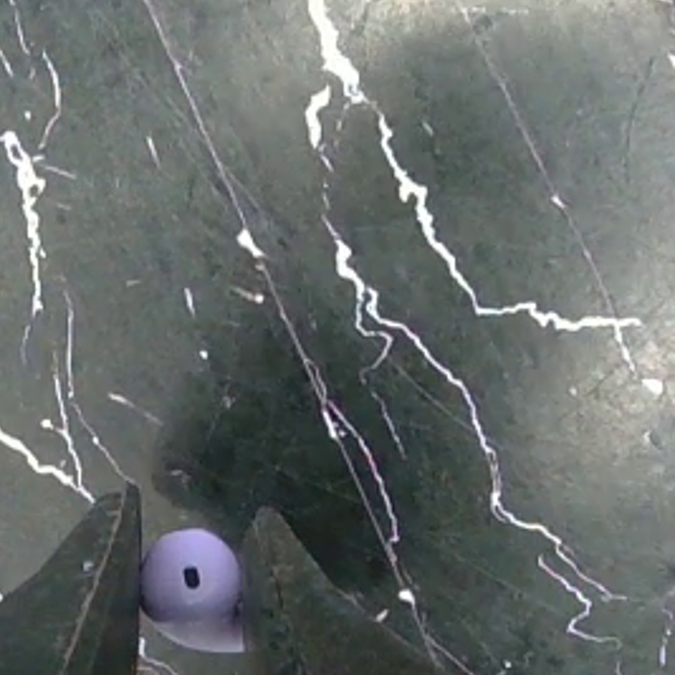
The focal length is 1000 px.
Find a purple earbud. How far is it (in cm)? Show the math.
Position in the image: (190, 582)
Endpoints: (193, 529), (193, 645)
Size in the image = 645 - 529 = 116 px
Physical size ≈ 1.7 cm
Distance = focal length · physical size / size in the image = 1000 · 1.7 / 116 = 14.7 cm
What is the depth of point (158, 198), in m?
0.145
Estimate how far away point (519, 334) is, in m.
0.137
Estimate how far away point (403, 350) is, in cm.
14.2
